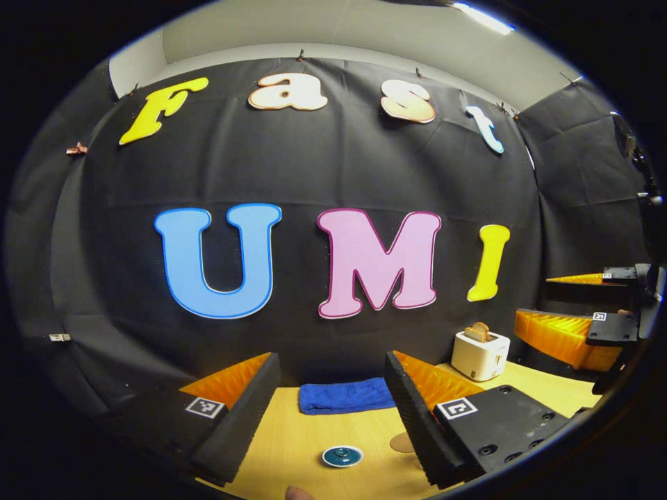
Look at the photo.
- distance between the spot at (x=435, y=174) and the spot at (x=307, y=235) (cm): 43.1
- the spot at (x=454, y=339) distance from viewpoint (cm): 64.1
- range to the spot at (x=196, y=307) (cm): 44.5
